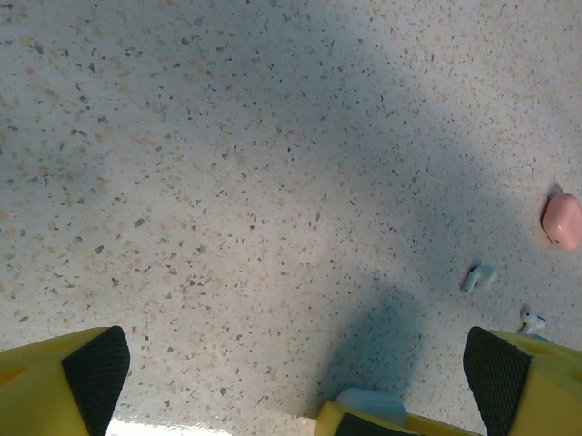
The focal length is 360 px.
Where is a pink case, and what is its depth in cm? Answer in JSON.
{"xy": [562, 217], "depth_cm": 33.6}
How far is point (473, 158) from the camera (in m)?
0.28
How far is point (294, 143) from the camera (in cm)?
19.0
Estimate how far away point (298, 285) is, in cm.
20.0
